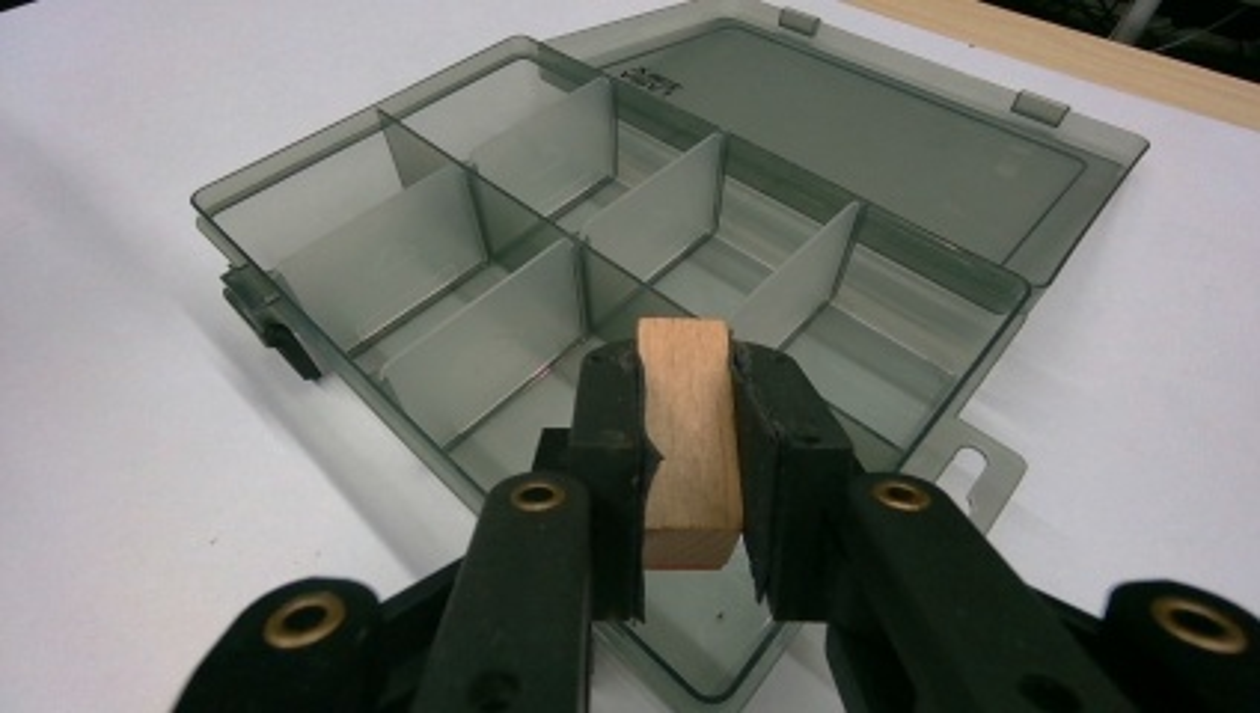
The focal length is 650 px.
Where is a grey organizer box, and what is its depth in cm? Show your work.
Location: (711, 161)
Edge pixels: (213, 239), (1054, 273)
Size in the image = sqrt((1054 - 213)**2 + (273 - 239)**2) = 842 px
True size ~ 25.7 cm
Distance = focal length * true size / size in the image = 650 * 25.7 / 842 = 19.8 cm
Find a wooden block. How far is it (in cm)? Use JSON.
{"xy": [693, 524], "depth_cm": 7.6}
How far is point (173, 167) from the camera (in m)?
0.262
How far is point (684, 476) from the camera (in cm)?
7.9
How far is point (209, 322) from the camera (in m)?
0.210
